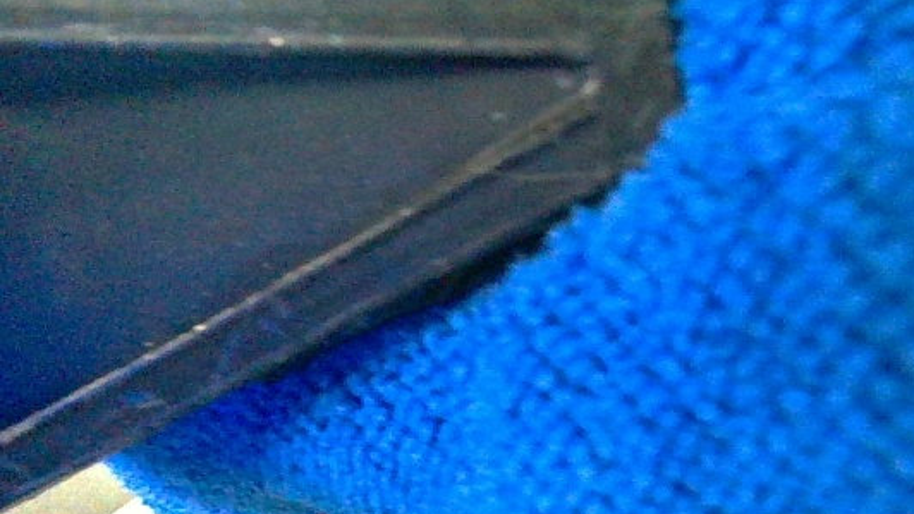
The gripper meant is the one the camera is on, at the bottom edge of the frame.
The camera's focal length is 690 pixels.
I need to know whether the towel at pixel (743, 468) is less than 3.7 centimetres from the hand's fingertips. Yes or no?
no
